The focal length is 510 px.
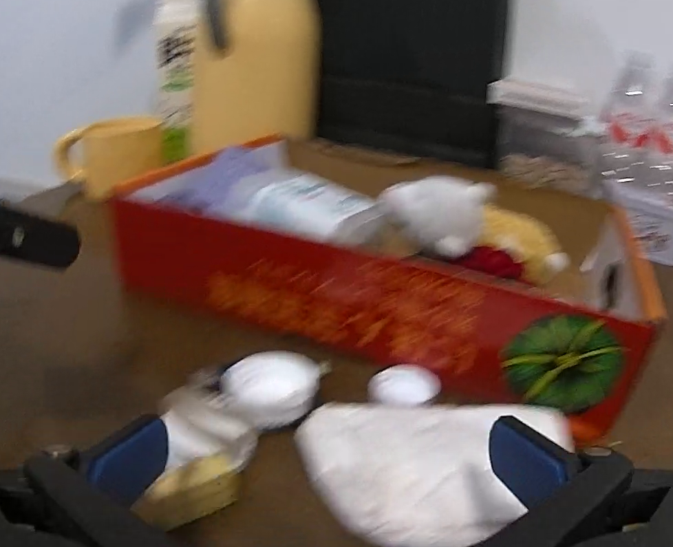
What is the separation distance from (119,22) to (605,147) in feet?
2.75

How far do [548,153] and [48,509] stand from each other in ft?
1.77

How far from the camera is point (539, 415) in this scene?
0.21 meters

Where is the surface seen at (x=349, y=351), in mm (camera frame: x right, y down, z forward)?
(7, 42, 273)

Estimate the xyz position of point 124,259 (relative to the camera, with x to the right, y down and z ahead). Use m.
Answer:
(-0.142, -0.010, 0.322)

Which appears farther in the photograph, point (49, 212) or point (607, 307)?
point (49, 212)

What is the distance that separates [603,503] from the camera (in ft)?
0.23

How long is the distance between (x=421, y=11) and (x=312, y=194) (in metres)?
0.34

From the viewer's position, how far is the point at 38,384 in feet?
0.77

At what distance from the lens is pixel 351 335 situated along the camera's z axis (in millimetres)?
268

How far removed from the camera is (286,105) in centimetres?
50.4

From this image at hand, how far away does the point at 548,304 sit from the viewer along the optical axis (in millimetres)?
214

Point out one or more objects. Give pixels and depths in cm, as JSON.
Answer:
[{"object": "red cardboard box", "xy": [399, 298], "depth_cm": 24.5}, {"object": "yellowish wad", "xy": [199, 474], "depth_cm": 17.3}, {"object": "large white cap", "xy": [268, 388], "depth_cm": 22.8}, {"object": "small white cap", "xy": [402, 384], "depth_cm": 24.6}, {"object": "crumpled white tissue", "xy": [419, 463], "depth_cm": 19.0}]

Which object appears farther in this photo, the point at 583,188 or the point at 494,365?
the point at 583,188

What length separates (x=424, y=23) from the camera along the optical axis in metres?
0.52

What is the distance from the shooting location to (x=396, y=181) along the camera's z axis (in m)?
0.46

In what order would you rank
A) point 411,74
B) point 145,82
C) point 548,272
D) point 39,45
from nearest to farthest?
point 548,272 → point 411,74 → point 145,82 → point 39,45

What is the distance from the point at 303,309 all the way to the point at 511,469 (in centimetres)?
17.3
